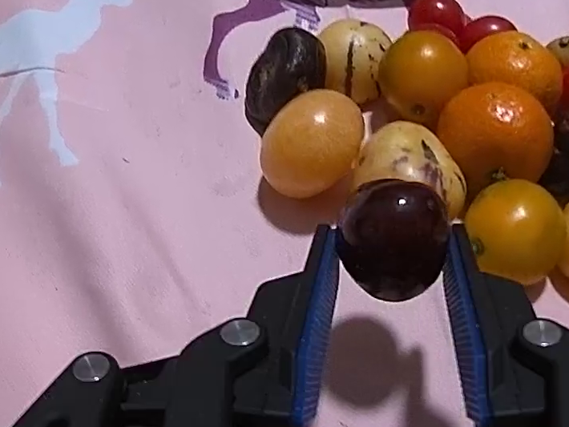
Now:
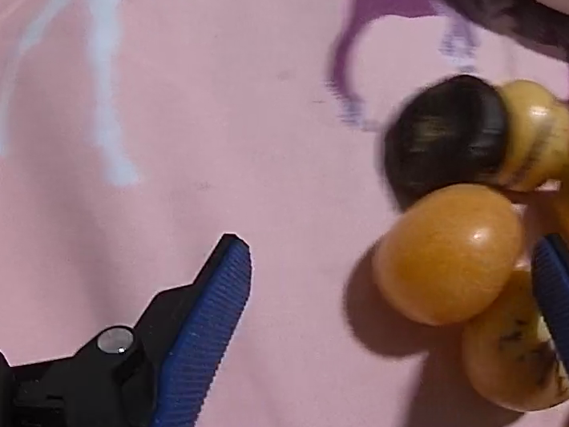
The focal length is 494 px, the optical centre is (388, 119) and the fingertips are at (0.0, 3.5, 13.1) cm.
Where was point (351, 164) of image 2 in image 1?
[226, 119]
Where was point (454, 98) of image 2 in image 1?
[273, 45]
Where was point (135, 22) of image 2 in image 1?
[67, 82]
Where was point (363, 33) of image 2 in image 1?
[225, 39]
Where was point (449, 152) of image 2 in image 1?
[276, 79]
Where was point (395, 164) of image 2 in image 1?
[250, 107]
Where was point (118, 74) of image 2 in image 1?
[59, 110]
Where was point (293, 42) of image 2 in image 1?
[178, 62]
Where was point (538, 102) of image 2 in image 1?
[351, 29]
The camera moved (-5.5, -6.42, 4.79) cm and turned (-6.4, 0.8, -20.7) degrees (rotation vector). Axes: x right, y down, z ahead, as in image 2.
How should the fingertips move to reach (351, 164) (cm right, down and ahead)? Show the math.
Match in image 1: (226, 119)
Lens distortion: small
With the camera's turn undone = (226, 119) rotated by (6.4, -0.8, 20.7) degrees = (237, 5)
Disparity in y = 5 − 164 = -159 px
Pixels from centre = 5 − 119 = -114 px
Depth = (focal length × move down − pixels from centre × move ahead) ÷ disparity = (494 × (-6.42) − (-114) × 4.79) ÷ (-159) = (-3171.48 − (-546.06)) ÷ (-159) = -2625.42 ÷ (-159) = 16.5 cm
Right of the camera = (x − centre x) × depth ÷ focal length = (351 − 388) × 16.5 ÷ 494 = -1.2 cm
Down from the camera = (y − centre y) × depth ÷ focal length = (164 − 119) × 16.5 ÷ 494 = 1.5 cm
From the fingertips = (right, down, depth) − fingertips = (-1.2, 1.5, 16.5) − (0.0, 3.5, 13.1) = (-1.2, -2.0, 3.4) cm
Between the fingers? no
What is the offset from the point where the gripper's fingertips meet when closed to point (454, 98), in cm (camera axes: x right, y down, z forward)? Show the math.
Match in image 1: (273, 45)
Lens distortion: small
With the camera's turn undone = (273, 45) rotated by (6.4, -0.8, 20.7) degrees = (307, -50)
Disparity in y = -50 − 98 = -148 px
Pixels from centre = -50 − 119 = -169 px
Depth = (focal length × move down − pixels from centre × move ahead) ÷ disparity = (494 × (-6.42) − (-169) × 4.79) ÷ (-148) = (-3171.48 − (-809.51)) ÷ (-148) = -2361.97 ÷ (-148) = 16.0 cm
Right of the camera = (x − centre x) × depth ÷ focal length = (454 − 388) × 16.0 ÷ 494 = 2.1 cm
Down from the camera = (y − centre y) × depth ÷ focal length = (98 − 119) × 16.0 ÷ 494 = -0.7 cm
From the fingertips = (right, down, depth) − fingertips = (2.1, -0.7, 16.0) − (0.0, 3.5, 13.1) = (2.1, -4.2, 2.9) cm
Between the fingers? no
